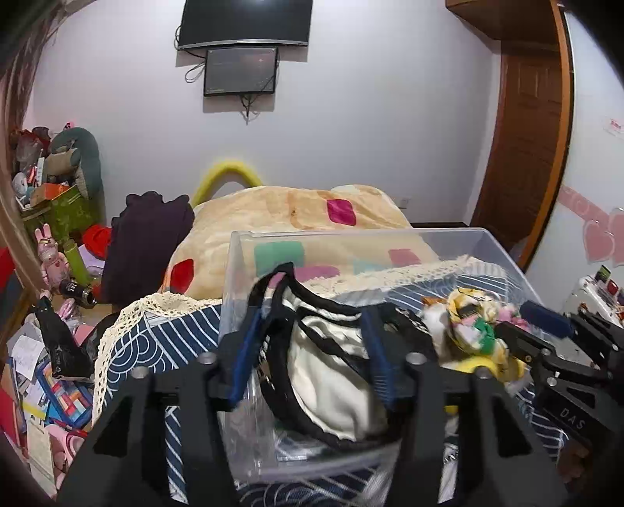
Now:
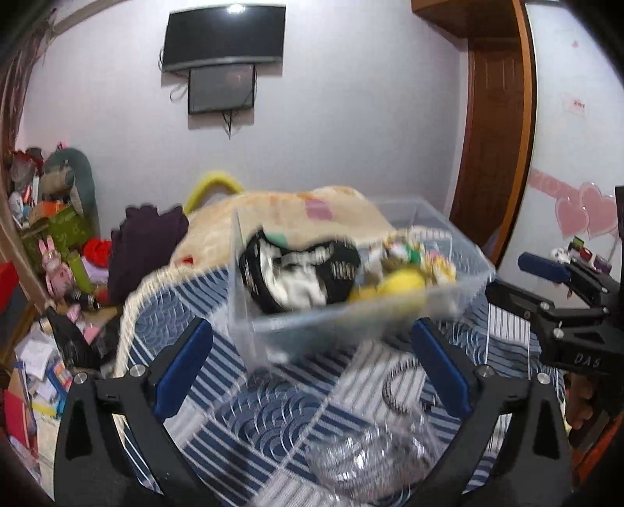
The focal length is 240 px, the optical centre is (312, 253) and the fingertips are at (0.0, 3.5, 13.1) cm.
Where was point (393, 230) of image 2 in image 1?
[435, 258]
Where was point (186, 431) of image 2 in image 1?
out of view
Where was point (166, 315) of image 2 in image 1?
[143, 368]
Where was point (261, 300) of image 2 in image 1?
[276, 401]
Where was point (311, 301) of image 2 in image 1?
[356, 425]
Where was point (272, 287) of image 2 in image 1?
[295, 378]
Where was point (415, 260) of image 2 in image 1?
[490, 346]
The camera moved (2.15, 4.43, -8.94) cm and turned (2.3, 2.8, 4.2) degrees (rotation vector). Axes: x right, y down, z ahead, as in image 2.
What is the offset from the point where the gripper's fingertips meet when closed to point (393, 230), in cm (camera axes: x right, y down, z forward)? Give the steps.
Match in image 1: (435, 258)
Lens distortion: too large to triangulate
Depth ≈ 34.3 cm
Right of the camera ≈ 12.0 cm
Down from the camera ≈ -3.4 cm
From the fingertips = (right, down, depth) - fingertips = (12.0, -3.4, 34.3) - (0.0, 3.5, 13.1) = (12.0, -6.9, 21.2) cm
Would closing now pinch that exact spot? no
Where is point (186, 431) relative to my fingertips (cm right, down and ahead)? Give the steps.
Match in image 1: out of view, so can't triangulate
Depth ≈ 13.8 cm
Right of the camera ≈ -10.6 cm
Down from the camera ≈ 14.9 cm
From the fingertips = (right, down, depth) - fingertips = (-10.6, 14.9, 13.8) - (0.0, 3.5, 13.1) = (-10.6, 11.4, 0.7) cm
Would closing now pinch that exact spot? no
